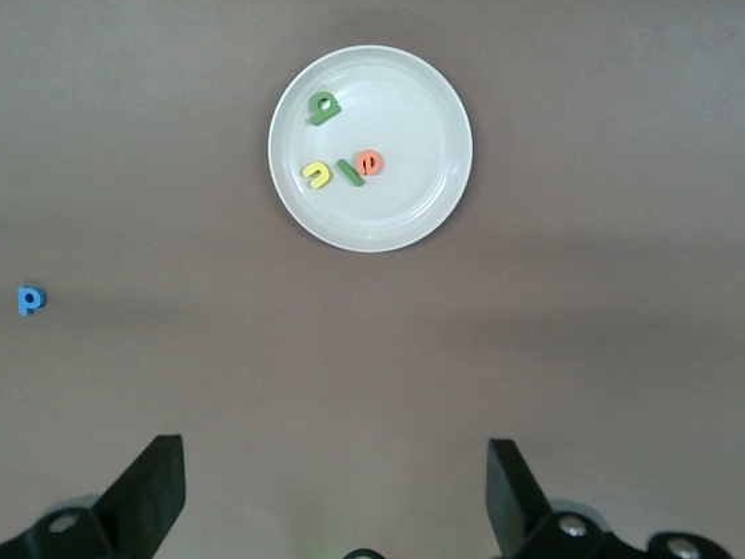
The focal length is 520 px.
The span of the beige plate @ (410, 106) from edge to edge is 199 mm.
